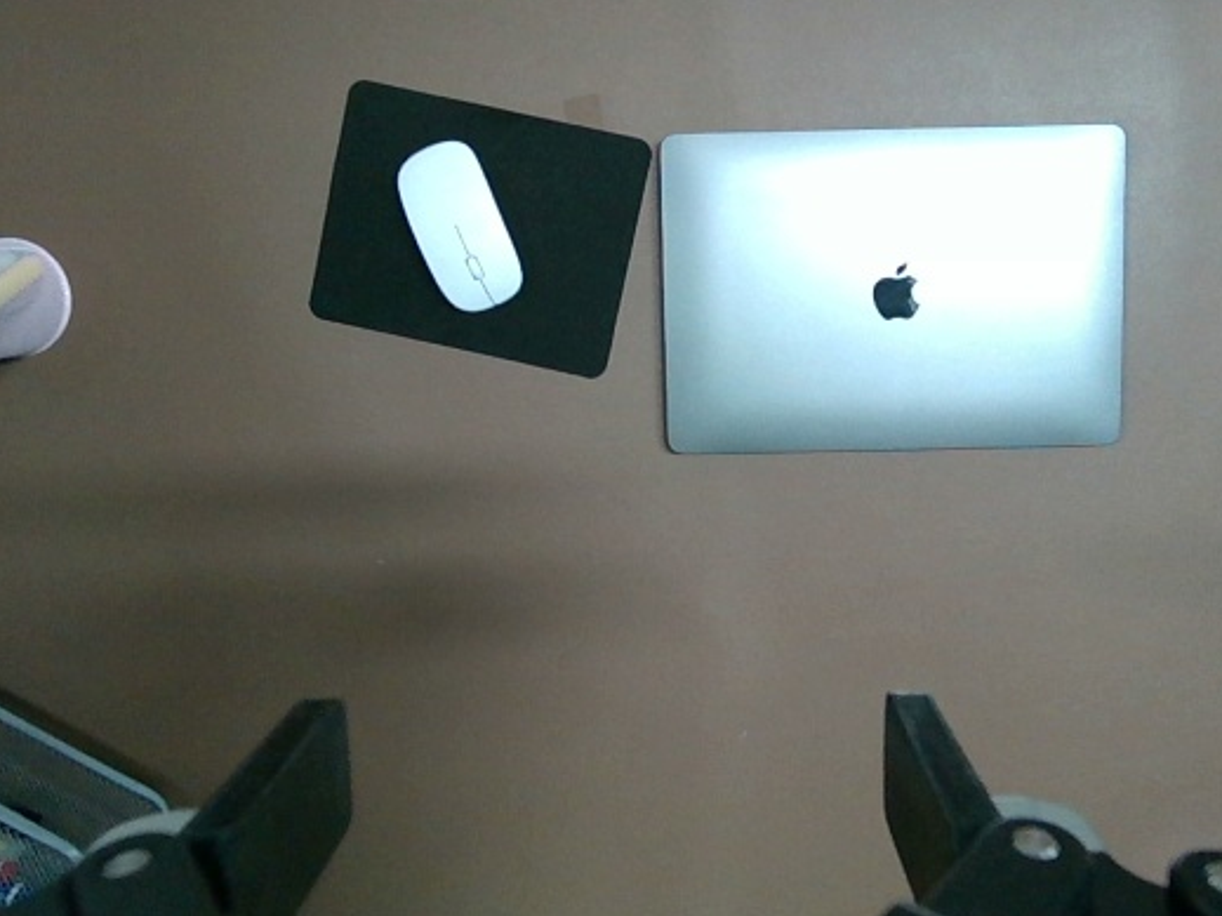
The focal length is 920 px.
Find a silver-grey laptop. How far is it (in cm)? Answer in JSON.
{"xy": [884, 288], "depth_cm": 60.1}
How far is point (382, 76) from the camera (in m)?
0.60
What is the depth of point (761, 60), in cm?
59.6
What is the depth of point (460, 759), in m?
0.64
